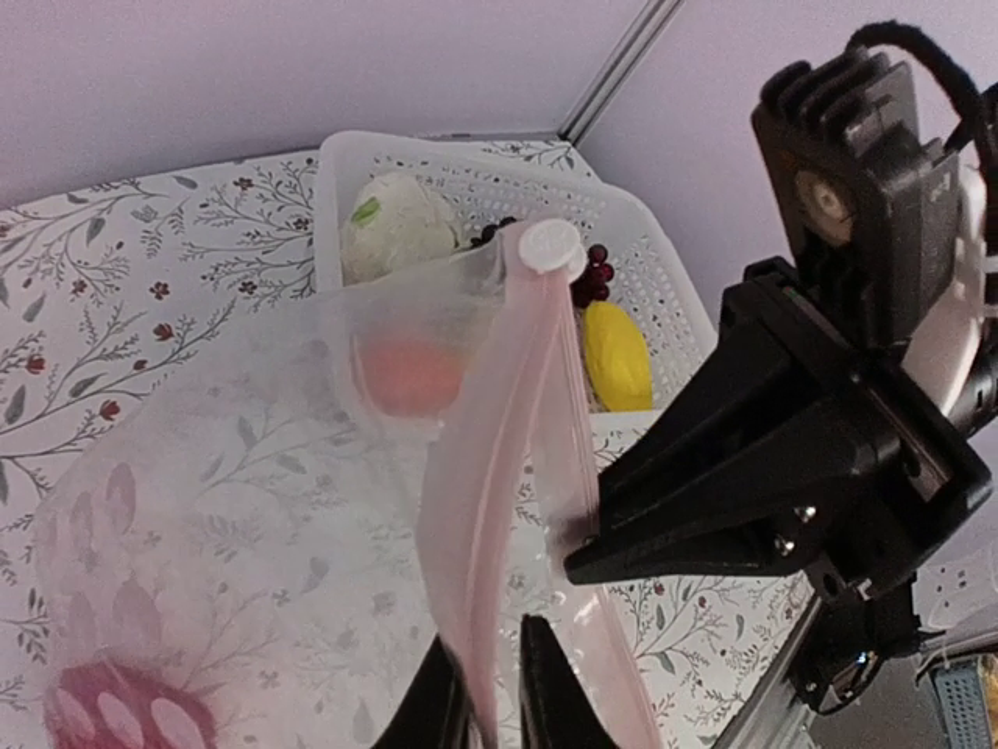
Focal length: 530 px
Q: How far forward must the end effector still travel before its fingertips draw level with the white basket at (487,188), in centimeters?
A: 41.9cm.
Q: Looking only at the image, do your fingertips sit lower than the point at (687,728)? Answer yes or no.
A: No.
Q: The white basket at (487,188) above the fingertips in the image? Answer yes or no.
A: Yes.
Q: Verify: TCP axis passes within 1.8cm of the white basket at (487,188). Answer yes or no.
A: No.
